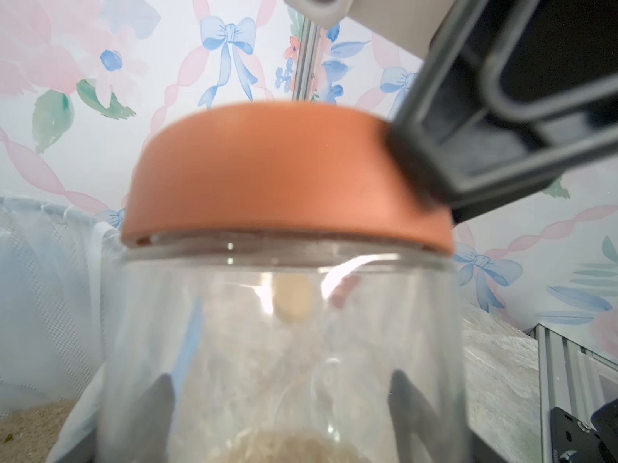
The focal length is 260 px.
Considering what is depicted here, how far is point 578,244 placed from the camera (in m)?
0.54

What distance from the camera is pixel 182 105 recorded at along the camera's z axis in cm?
49.8

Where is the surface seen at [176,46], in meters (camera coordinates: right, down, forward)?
(-0.240, -0.312, 0.447)

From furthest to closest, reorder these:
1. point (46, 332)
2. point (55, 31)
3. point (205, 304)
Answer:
point (55, 31) > point (46, 332) > point (205, 304)

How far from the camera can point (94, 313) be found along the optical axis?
207mm

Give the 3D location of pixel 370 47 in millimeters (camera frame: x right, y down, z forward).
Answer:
(139, -401, 628)

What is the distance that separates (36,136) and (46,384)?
12.75 inches

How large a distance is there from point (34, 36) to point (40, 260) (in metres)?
0.33

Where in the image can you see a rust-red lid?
[277,172]

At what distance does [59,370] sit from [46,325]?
0.07 meters

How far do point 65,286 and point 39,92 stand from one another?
0.32 metres

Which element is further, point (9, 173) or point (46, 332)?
point (9, 173)

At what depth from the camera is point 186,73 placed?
480 mm

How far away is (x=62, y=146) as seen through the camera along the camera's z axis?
0.37m

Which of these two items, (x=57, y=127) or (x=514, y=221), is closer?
(x=57, y=127)

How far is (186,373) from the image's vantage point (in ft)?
0.16

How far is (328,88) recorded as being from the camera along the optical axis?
0.72 m

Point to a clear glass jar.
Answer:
(288,320)

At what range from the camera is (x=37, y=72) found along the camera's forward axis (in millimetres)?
318
